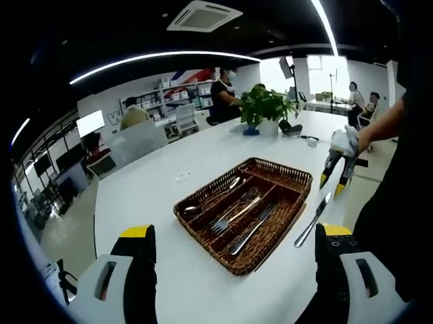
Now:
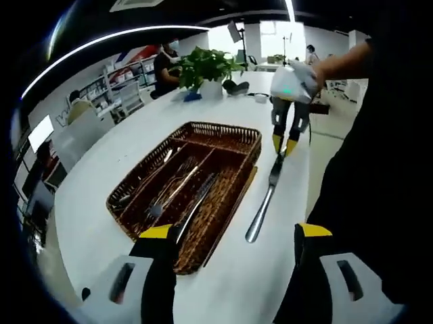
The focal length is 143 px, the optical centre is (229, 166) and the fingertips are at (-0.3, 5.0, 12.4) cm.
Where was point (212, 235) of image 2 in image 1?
[267, 248]
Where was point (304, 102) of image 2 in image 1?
[350, 155]
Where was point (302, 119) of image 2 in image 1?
[350, 168]
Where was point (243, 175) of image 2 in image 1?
[296, 209]
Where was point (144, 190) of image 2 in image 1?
[214, 207]
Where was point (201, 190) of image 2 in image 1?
[261, 214]
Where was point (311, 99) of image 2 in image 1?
[356, 154]
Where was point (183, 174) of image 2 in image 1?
[246, 200]
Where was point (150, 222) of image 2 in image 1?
[214, 231]
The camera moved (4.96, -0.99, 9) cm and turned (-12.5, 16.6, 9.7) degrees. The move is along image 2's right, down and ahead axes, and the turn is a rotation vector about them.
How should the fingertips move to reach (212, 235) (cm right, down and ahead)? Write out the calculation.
Same point in image 1: (267, 248)
Lens distortion: too large to triangulate
Estimated depth ≈ 20.2 cm
Right of the camera ≈ -2.7 cm
Down from the camera ≈ 10.7 cm
Offset = (right, down, depth) − fingertips = (-2.7, 10.7, 20.2) − (-0.3, 5.0, 12.4) = (-2.4, 5.7, 7.8) cm
Between the fingers? no
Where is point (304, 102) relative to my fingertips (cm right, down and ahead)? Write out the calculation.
Same point in image 1: (350, 155)
Lens distortion: too large to triangulate
Estimated depth ≈ 19.3 cm
Right of the camera ≈ 12.1 cm
Down from the camera ≈ -10.4 cm
Offset = (right, down, depth) − fingertips = (12.1, -10.4, 19.3) − (-0.3, 5.0, 12.4) = (12.4, -15.4, 6.9) cm
Between the fingers? no
